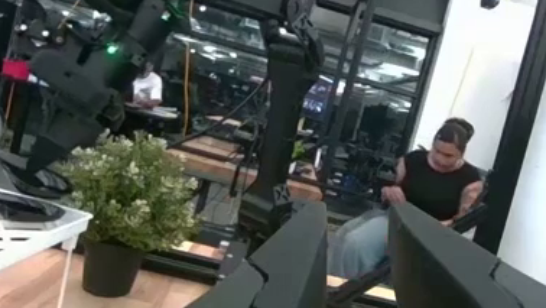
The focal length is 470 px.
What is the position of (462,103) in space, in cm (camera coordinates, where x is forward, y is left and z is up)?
(392.4, -165.4, 43.9)

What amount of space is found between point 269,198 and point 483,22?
3.80 metres

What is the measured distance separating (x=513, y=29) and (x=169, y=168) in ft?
13.07

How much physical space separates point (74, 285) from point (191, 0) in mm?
410

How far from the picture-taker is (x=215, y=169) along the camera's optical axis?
200.2cm

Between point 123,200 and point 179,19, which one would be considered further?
point 123,200

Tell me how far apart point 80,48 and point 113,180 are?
0.599ft

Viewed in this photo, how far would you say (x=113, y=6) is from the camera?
0.47 metres

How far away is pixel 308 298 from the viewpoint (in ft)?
0.23

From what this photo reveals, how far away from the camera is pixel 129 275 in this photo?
2.140ft

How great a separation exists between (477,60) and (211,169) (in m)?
2.90

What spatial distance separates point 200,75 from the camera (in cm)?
397.6

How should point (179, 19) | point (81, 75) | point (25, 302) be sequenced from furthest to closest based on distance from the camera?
1. point (25, 302)
2. point (179, 19)
3. point (81, 75)

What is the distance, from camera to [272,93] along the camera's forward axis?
0.74 m

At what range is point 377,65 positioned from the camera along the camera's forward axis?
4263 mm

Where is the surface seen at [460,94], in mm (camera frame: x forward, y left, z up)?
(3936, -1634, 516)

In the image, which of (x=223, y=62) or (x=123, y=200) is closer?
(x=123, y=200)

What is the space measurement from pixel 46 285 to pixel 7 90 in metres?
3.69

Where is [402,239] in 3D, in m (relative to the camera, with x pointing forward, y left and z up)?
(0.090, -0.026, -0.017)

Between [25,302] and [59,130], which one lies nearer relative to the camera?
[59,130]

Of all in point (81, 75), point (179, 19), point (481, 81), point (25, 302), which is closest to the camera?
point (81, 75)

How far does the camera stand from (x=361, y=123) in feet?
14.05

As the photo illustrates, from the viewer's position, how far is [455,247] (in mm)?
77
